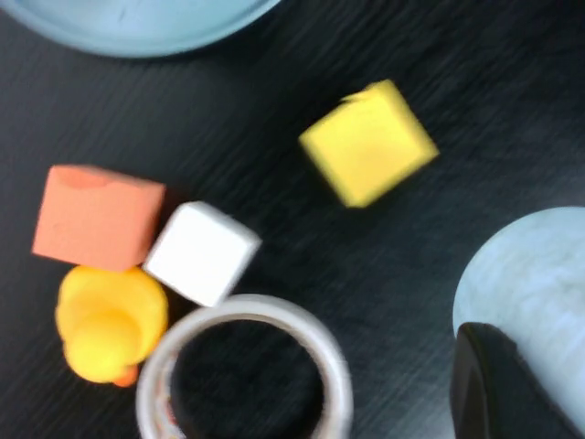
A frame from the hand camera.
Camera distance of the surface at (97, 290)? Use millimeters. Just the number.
242
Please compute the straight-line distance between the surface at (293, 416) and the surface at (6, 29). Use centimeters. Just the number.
23
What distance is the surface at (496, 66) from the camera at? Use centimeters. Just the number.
26
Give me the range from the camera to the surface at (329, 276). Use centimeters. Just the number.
27
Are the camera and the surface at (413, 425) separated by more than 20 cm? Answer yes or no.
yes
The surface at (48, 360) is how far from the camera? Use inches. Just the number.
11
